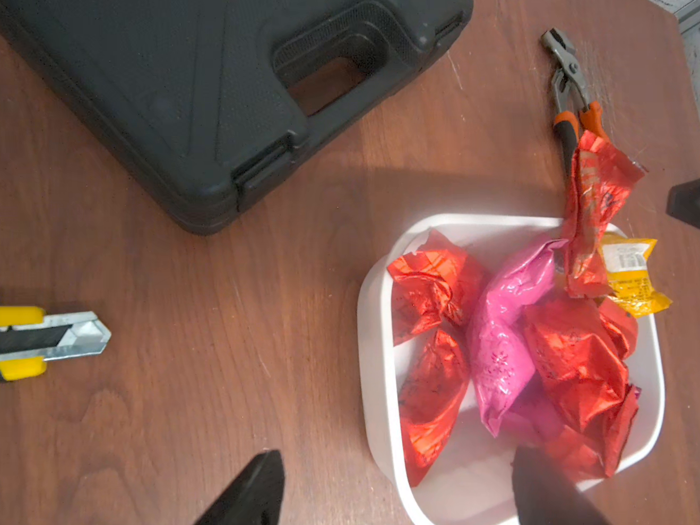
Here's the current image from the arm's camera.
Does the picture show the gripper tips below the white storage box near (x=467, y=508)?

No.

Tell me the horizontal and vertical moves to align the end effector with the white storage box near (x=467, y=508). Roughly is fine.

You'd go 4 centimetres right and 12 centimetres down.

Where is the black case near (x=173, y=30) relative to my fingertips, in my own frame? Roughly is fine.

It's 10 centimetres left, 10 centimetres up and 12 centimetres forward.

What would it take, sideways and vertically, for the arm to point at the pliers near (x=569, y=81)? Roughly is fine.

19 centimetres right and 7 centimetres up.

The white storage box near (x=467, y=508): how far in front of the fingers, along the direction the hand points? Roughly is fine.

6 centimetres in the pointing direction.

